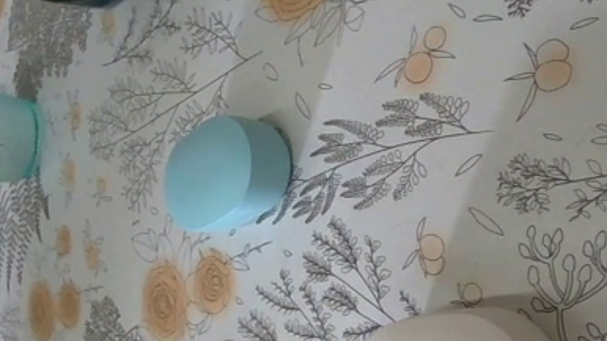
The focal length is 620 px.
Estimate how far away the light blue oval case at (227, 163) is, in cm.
24.7
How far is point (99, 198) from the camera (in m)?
0.350
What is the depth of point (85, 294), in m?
0.359
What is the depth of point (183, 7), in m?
0.300
